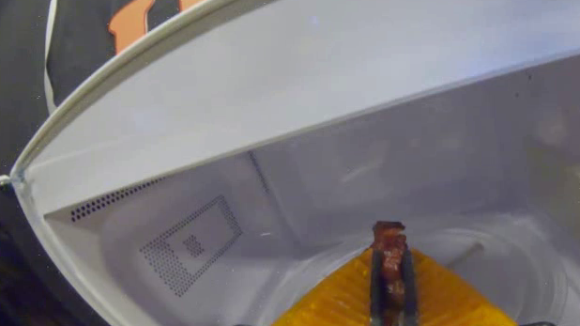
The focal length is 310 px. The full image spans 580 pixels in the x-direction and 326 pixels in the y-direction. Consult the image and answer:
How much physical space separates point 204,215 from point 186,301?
0.268ft

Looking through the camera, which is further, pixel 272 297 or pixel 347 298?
pixel 272 297

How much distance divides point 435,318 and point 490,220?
0.673 ft

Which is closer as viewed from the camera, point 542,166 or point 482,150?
point 542,166

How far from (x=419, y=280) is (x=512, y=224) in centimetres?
18.0

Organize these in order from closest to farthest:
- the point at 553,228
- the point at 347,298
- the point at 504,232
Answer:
1. the point at 347,298
2. the point at 553,228
3. the point at 504,232

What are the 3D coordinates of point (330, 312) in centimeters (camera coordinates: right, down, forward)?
(1.0, 5.8, 9.1)

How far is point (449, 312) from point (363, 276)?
0.042 m

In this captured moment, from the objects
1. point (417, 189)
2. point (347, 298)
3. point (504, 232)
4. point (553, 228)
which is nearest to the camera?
point (347, 298)

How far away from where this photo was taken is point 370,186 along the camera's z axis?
0.919 feet

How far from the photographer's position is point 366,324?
0.082m

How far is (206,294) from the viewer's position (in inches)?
7.95

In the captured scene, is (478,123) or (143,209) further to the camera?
(478,123)

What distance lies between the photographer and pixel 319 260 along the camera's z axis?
0.927ft

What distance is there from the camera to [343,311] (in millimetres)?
91

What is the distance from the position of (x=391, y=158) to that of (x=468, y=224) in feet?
0.338

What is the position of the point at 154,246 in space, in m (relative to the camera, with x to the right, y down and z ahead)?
(-0.093, 0.062, 0.179)

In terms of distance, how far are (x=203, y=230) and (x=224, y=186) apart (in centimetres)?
5.5

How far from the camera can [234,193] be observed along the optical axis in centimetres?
27.9

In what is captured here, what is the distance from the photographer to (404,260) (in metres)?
0.118

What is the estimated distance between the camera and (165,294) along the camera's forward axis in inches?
6.54

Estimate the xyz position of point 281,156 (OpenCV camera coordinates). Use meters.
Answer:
(-0.009, -0.007, 0.307)

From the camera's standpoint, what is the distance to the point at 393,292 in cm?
10.2
